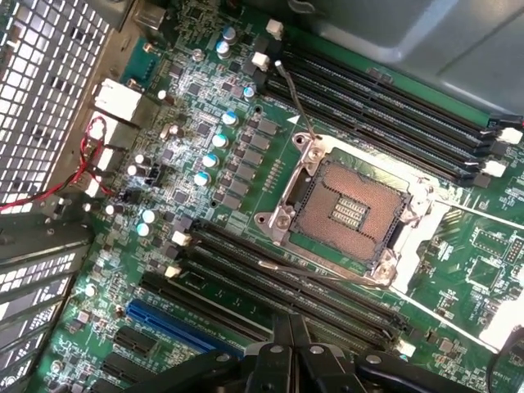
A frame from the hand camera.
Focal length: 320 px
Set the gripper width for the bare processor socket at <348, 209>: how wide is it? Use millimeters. About 87 millimeters
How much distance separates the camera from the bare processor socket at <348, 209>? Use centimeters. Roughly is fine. About 20 centimeters
